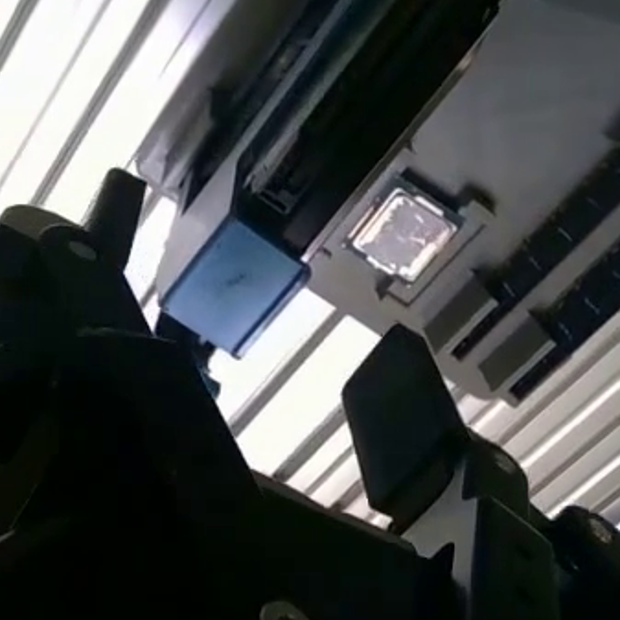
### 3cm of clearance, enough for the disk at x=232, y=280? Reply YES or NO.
YES

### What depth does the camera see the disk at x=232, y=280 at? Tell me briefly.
Close to 14.9cm.

